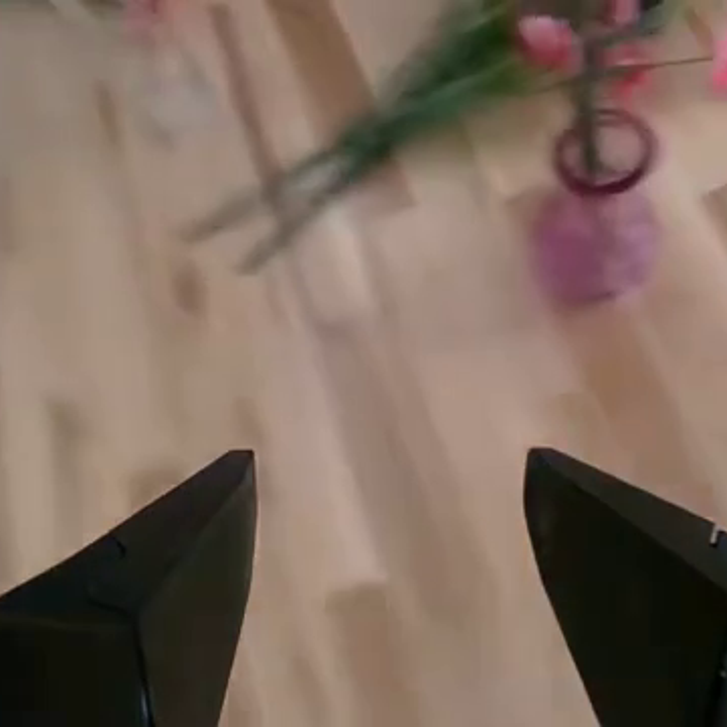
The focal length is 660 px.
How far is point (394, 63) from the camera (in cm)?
41.8
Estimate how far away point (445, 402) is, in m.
0.35
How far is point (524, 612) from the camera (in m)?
0.31
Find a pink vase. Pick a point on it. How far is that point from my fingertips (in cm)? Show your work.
Where the fingertips would meet: at (400, 476), depth ≈ 10.9 cm
Pink vase: at (596, 233), depth ≈ 34.6 cm
Forward = object depth - fingertip depth = 34.6 - 10.9 = 23.7 cm
Right of the fingertips ≈ 12.7 cm
Down from the fingertips ≈ -8.8 cm
Straight-line distance = √(forward² + right² + down²) = √(23.7² + 12.7² + (-8.8)²) = 28.3 cm
